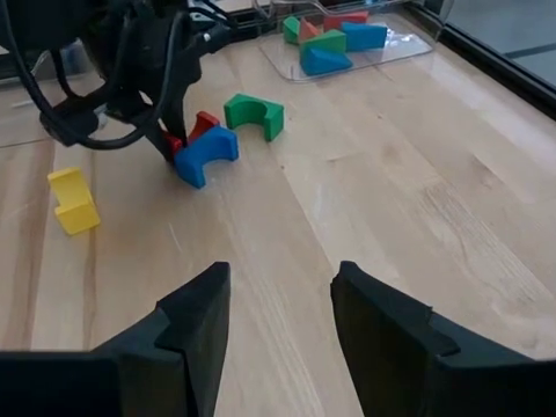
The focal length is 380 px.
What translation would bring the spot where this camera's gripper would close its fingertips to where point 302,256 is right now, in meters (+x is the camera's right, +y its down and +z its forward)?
(0.017, 0.021, 0.201)

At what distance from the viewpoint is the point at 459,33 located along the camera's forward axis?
1.740 ft

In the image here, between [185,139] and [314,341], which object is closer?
[314,341]

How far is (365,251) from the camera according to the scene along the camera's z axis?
31.3 centimetres

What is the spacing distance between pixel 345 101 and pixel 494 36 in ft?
8.039

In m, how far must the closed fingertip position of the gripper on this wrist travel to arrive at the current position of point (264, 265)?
0.198

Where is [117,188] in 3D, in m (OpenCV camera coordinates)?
(-0.163, -0.021, 0.370)

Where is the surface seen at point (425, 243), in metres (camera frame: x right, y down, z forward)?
(0.120, 0.029, 0.317)

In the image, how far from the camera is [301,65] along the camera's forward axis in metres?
0.513

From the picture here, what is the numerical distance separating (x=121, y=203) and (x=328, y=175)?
20.4cm

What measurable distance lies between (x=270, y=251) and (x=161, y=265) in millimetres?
91

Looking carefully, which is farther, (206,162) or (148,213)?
(206,162)

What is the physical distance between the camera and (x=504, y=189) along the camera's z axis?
0.357 metres

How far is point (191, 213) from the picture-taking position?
34.5 centimetres

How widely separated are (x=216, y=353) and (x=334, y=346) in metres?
0.197

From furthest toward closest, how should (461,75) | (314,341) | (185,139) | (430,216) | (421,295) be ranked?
(461,75), (185,139), (430,216), (421,295), (314,341)

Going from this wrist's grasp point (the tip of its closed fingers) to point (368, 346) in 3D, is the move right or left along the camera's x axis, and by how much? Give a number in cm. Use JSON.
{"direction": "right", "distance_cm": 1.7}

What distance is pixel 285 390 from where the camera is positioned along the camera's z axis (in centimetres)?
24.0

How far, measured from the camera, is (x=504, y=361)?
0.058m

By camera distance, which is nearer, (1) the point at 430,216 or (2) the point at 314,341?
(2) the point at 314,341

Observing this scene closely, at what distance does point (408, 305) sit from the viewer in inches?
3.12

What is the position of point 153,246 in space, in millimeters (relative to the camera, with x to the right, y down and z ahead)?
(-109, 33, 320)

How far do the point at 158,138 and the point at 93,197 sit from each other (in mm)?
91

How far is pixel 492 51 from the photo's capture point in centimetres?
48.9

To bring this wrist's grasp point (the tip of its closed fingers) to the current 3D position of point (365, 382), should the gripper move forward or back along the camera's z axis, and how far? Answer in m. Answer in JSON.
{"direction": "back", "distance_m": 0.025}

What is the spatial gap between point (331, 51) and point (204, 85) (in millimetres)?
177

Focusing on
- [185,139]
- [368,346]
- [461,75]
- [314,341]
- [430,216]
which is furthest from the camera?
[461,75]
